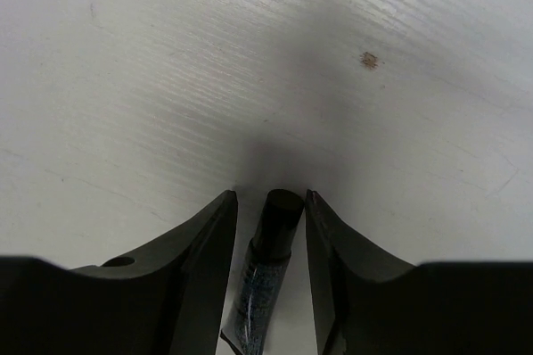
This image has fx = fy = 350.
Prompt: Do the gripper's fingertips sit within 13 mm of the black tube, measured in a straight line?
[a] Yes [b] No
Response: b

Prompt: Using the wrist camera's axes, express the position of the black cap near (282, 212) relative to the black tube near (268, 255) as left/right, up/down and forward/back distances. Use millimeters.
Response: Right: 6 mm, then up: 19 mm, then back: 7 mm

